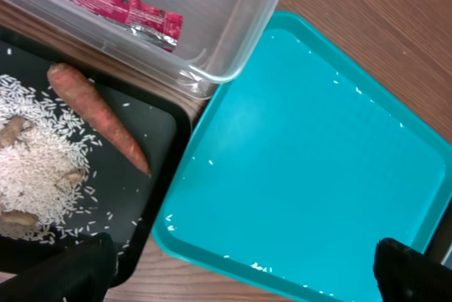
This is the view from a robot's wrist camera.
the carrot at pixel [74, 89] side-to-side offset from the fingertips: 14.9 cm to the left
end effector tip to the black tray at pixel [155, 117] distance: 21.9 cm
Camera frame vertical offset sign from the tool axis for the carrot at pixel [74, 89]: up
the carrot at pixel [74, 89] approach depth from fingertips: 16.3 cm
